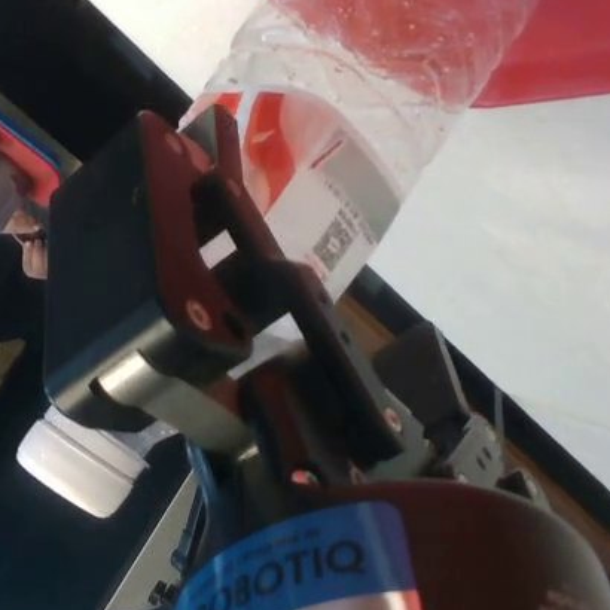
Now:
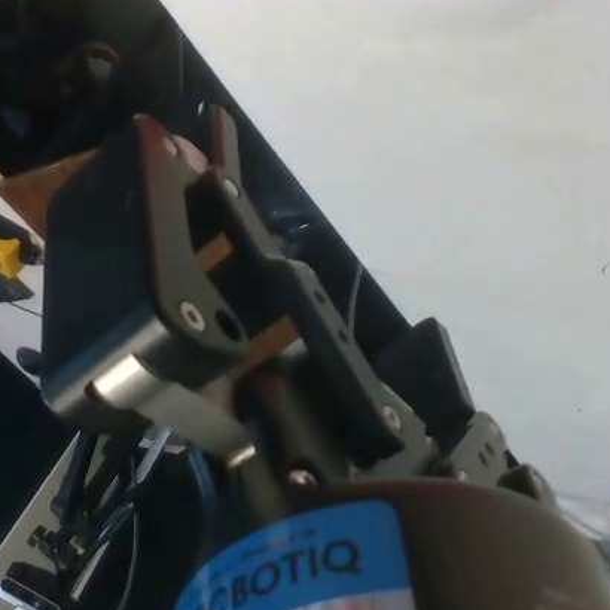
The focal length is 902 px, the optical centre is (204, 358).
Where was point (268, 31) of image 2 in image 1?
hidden
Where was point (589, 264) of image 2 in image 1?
out of view
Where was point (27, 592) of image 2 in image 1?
out of view
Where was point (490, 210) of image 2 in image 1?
out of view
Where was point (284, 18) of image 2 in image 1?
hidden
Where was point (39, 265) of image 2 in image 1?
hidden
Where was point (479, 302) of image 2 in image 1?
out of view
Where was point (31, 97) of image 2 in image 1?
hidden
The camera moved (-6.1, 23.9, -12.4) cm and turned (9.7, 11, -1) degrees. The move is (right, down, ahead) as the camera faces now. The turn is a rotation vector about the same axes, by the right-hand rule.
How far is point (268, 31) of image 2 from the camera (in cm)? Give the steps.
Match in image 1: hidden, so can't triangulate
Estimated depth: about 68.3 cm
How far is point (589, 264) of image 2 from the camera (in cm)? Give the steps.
Match in image 1: out of view, so can't triangulate
Estimated depth: about 69.7 cm
